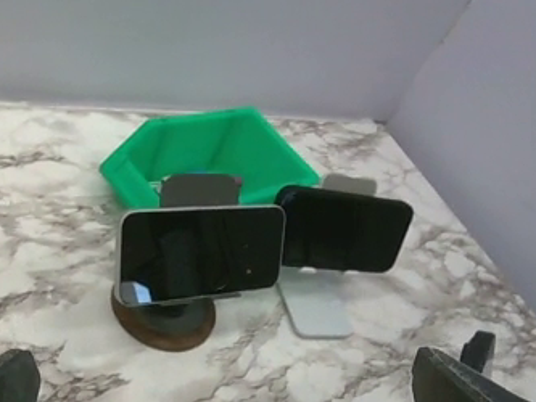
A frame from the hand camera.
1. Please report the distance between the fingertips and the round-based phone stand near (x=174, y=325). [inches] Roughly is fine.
15 in
